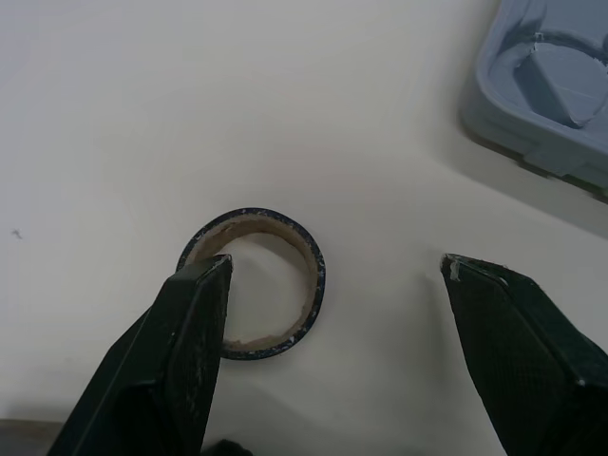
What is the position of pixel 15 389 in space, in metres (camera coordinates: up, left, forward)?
(-0.043, 0.079, 0.100)

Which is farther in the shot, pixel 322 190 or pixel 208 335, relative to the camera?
pixel 322 190

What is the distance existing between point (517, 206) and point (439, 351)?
52 mm

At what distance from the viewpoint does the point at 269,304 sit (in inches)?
4.24

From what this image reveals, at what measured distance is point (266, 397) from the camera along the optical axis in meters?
0.10

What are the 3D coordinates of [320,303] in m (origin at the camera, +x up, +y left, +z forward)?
(-0.020, -0.004, 0.100)

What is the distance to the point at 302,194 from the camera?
0.387 ft

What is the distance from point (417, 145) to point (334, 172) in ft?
0.09

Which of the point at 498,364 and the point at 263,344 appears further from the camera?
the point at 263,344

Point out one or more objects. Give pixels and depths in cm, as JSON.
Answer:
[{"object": "small dark tape roll", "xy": [314, 281], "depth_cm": 10.4}]

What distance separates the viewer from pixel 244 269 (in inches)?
4.38

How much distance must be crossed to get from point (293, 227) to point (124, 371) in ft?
0.19

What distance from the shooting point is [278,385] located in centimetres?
10.0

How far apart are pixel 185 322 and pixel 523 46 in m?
0.13

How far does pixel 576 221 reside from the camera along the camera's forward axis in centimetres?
11.4

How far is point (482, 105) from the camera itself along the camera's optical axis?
10.7 centimetres

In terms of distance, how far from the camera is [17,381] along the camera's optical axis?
10.1 cm

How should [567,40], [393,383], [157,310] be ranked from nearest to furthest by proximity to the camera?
1. [157,310]
2. [393,383]
3. [567,40]
